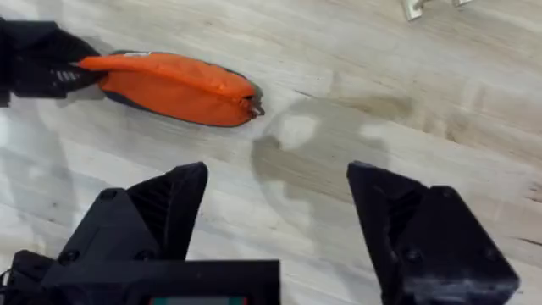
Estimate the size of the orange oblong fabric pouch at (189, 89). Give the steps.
Physical span: about 22.3 cm
Edge pixels: (80, 61), (253, 106)
Span in pixels = sqrt((253 - 80)^2 + (106 - 61)^2) = 179 px
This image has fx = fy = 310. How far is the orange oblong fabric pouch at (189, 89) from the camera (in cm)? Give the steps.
Distance from the camera = focal length * physical span / span in pixels = 310 * 22.3 / 179 = 38.6 cm
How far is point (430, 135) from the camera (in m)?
0.451
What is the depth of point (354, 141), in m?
0.459
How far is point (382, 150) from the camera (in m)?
0.457
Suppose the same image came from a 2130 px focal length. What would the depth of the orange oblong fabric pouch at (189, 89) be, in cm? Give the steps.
Distance from the camera = focal length * physical span / span in pixels = 2130 * 22.3 / 179 = 265.4 cm
